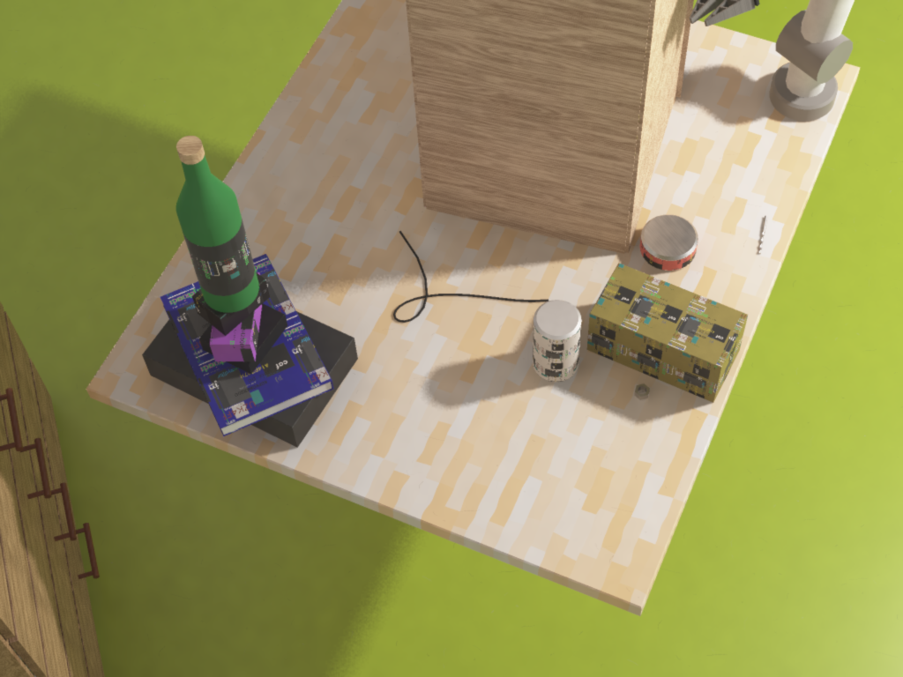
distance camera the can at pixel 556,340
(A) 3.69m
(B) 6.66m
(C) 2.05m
(C) 2.05m

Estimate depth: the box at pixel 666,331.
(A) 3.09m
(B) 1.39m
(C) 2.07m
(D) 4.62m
(C) 2.07m

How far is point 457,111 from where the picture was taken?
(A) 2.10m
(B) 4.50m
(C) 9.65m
(A) 2.10m

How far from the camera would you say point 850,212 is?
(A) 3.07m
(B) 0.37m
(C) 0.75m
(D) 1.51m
(A) 3.07m

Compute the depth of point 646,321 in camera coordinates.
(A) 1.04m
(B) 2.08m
(B) 2.08m

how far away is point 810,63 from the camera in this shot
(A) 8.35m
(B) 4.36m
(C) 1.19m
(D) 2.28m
(D) 2.28m

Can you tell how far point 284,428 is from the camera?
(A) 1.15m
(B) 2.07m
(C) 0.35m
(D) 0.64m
(B) 2.07m

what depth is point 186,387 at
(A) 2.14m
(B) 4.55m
(A) 2.14m

